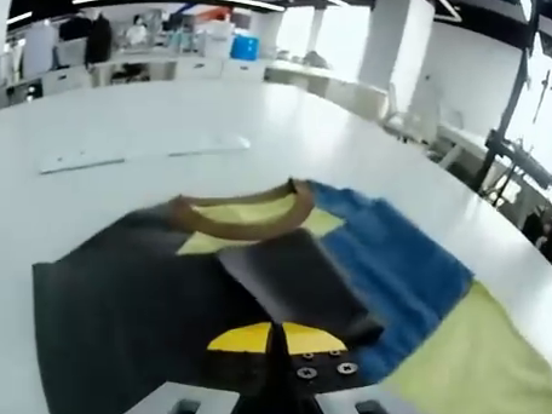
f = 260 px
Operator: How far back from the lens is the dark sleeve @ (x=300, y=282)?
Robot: 6.4 in.
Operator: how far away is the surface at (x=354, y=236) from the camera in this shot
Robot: 9.0 in.
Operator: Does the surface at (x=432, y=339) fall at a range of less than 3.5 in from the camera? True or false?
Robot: False.
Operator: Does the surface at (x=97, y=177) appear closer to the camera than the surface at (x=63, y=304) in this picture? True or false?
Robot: False.
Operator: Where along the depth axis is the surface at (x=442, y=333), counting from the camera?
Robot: 6.0 in.
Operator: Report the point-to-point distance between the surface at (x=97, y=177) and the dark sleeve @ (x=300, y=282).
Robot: 9.6 in.
